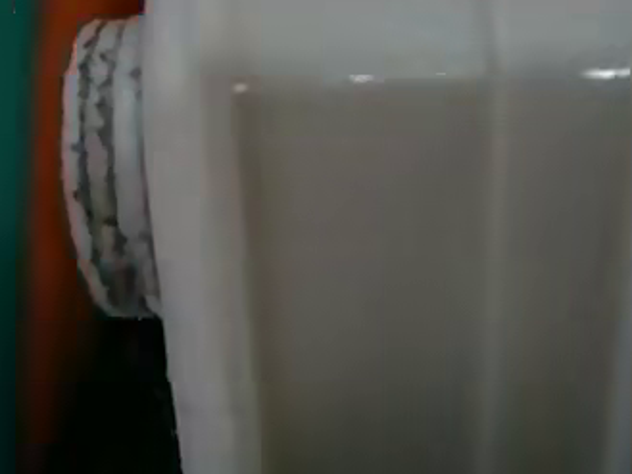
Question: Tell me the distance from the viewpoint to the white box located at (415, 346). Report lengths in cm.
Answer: 5.4 centimeters

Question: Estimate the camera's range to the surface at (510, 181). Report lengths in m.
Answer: 0.052 meters

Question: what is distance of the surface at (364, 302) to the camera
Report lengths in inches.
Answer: 2.1 inches

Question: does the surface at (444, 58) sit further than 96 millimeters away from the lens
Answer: Nope

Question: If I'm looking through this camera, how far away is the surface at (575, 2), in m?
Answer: 0.052 meters

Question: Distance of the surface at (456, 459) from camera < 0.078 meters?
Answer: Yep

